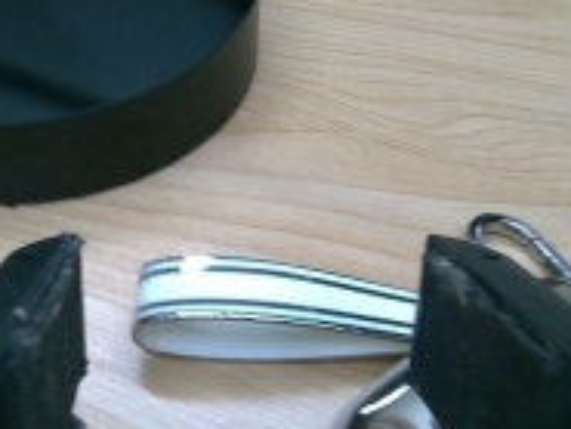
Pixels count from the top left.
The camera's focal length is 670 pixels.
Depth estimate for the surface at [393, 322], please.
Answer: 15.4 cm
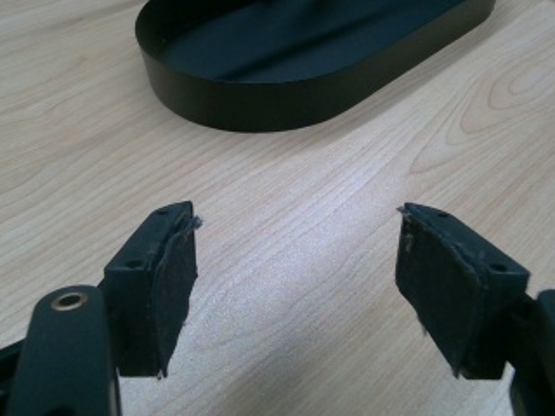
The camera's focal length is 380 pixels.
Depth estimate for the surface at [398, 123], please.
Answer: 21.1 cm
